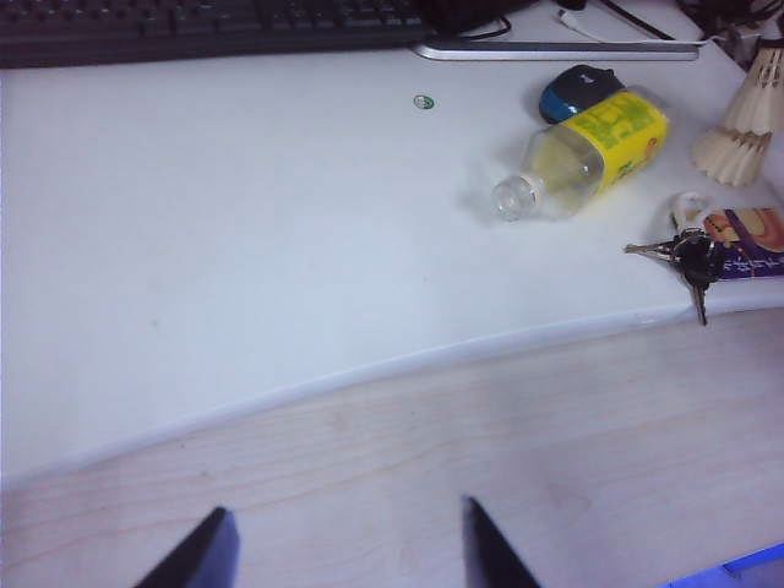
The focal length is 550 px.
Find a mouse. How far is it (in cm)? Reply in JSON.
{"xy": [578, 86], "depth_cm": 47.4}
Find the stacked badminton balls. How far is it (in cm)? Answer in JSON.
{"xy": [738, 137], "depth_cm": 46.2}
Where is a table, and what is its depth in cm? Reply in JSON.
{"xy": [246, 245], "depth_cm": 36.5}
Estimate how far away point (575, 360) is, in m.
0.421
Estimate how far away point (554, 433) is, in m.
0.384
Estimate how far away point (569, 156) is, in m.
0.393
